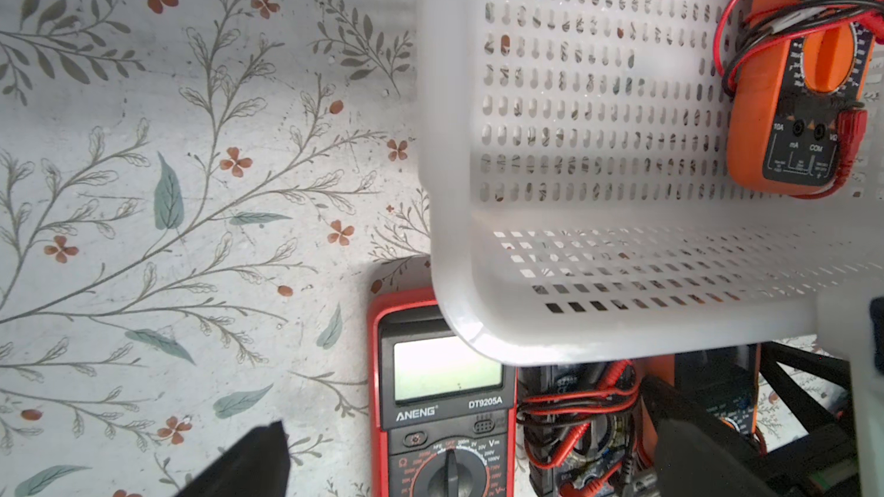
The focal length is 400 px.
the orange multimeter near (x=806, y=52) depth along approach from fingertips: 19 cm
the white perforated basket near (x=575, y=248) depth along approach from fingertips: 13 cm
the orange multimeter near (x=806, y=52) in-plane end effector correction: right by 21 cm, then up by 7 cm
lateral correction for the white perforated basket near (x=575, y=248): right
